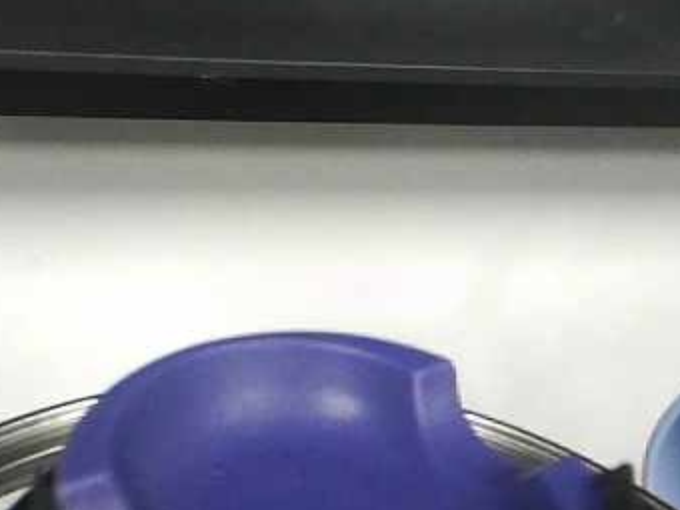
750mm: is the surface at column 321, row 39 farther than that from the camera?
No.
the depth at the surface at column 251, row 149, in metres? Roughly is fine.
0.42m.
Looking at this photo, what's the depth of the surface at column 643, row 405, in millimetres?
513mm.
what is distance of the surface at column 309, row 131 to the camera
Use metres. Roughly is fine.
0.42m.
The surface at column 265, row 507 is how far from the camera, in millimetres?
118mm.
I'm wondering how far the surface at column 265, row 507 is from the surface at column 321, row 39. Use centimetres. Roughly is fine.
26cm.
